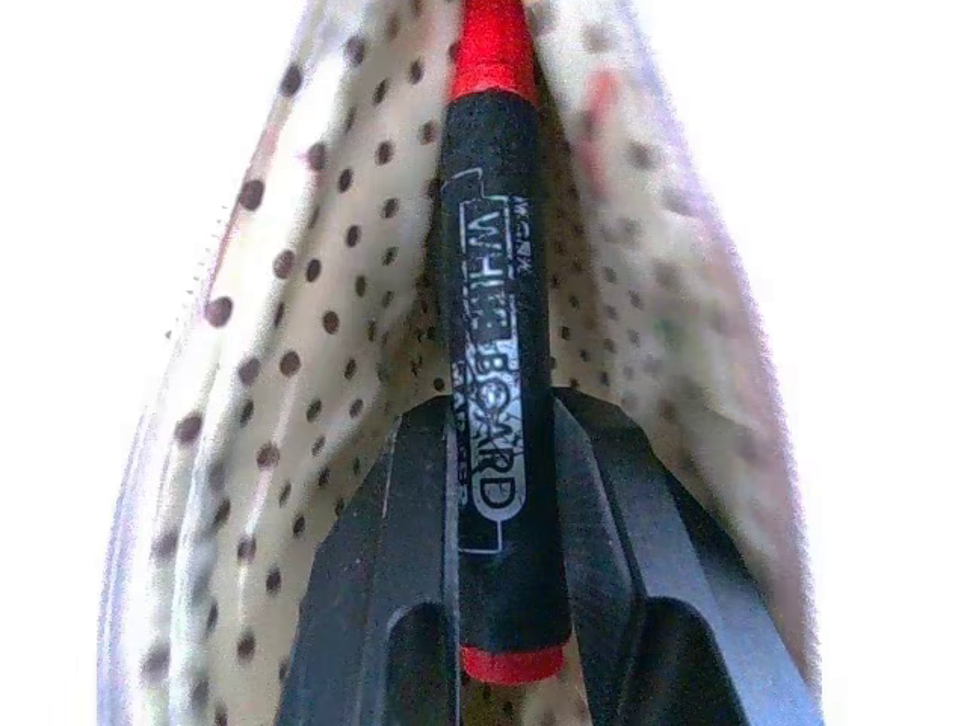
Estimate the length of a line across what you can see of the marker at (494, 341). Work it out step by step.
Actual size ≈ 1.5 cm
Edge pixels: (448, 344), (548, 339)
Apparent size = √((548 - 448)² + (344 - 339)²) = 100 px
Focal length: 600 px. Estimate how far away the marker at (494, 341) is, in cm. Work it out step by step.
Distance = focal length · actual size / apparent size = 600 · 1.5 / 100 = 9.0 cm
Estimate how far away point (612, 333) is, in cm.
10.8
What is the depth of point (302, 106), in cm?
7.7
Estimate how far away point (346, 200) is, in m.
0.093
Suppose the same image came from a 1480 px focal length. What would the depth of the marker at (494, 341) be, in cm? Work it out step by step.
Distance = focal length · actual size / apparent size = 1480 · 1.5 / 100 = 22.2 cm
